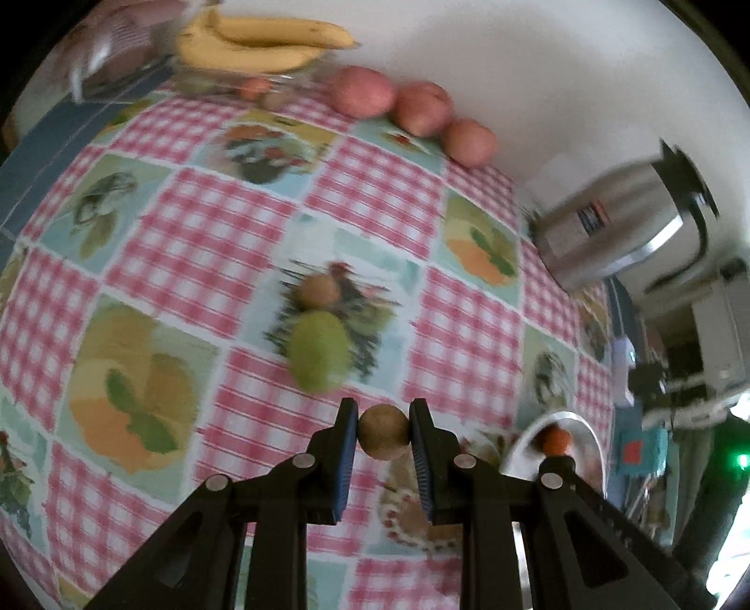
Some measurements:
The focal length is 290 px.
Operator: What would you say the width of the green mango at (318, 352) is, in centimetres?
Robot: Just about 3.7 centimetres.
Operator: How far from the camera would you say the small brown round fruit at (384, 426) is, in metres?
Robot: 0.107 metres, roughly.
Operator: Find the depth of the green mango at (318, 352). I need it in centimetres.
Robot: Roughly 15.8 centimetres.
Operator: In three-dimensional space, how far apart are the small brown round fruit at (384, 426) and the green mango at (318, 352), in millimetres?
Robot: Roughly 67 millimetres in a straight line.
